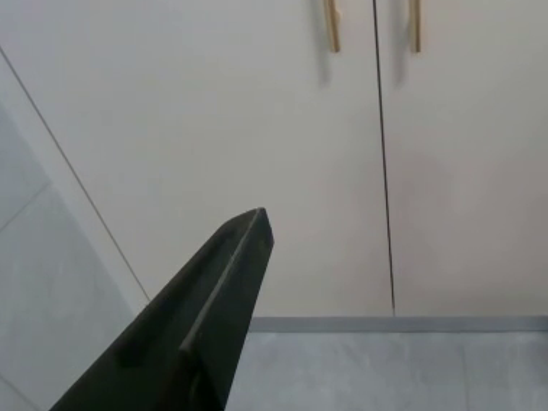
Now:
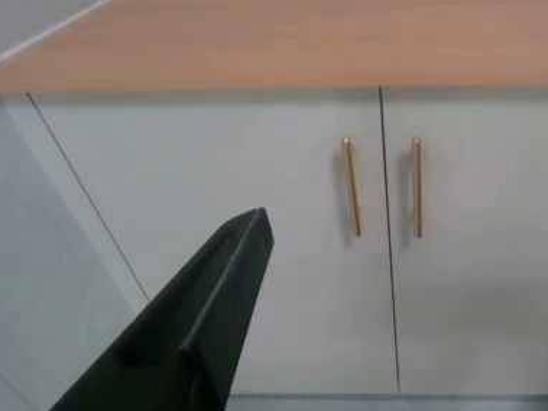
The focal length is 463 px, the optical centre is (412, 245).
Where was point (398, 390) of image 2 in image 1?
[393, 311]
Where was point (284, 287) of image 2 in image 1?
[245, 151]
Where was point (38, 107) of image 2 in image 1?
out of view
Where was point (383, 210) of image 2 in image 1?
[370, 20]
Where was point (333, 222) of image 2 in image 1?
[304, 41]
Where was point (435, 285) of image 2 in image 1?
[438, 148]
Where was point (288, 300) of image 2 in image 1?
[252, 172]
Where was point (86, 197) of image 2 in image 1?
out of view
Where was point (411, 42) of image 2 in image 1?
out of view
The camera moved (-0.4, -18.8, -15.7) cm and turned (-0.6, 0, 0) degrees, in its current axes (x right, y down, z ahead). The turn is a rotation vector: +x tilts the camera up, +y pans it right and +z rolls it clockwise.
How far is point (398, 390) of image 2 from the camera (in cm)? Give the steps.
In image 1: (393, 311)
Lens distortion: small
Corrected for the turn = (393, 311) rotated by (0.6, 0, 0) degrees = (393, 306)
Shift in y = 306 - 390 = -84 px
Pixels from centre = 306 - 245 = 61 px
Depth = (focal length × move down - pixels from centre × move ahead) / shift = (463 × (-18.8) - 61 × (-15.7)) / (-84) = (-8704.4 - (-957.7)) / (-84) = -7746.7 / (-84) = 92.2 cm
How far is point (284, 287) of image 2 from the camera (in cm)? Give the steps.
In image 1: (245, 151)
Lens distortion: small
Corrected for the turn = (245, 151) rotated by (0.6, 0, 0) degrees = (245, 146)
Shift in y = 146 - 287 = -141 px
Pixels from centre = 146 - 245 = -99 px
Depth = (focal length × move down - pixels from centre × move ahead) / shift = (463 × (-18.8) - (-99) × (-15.7)) / (-141) = (-8704.4 - 1554.3) / (-141) = -10258.7 / (-141) = 72.8 cm
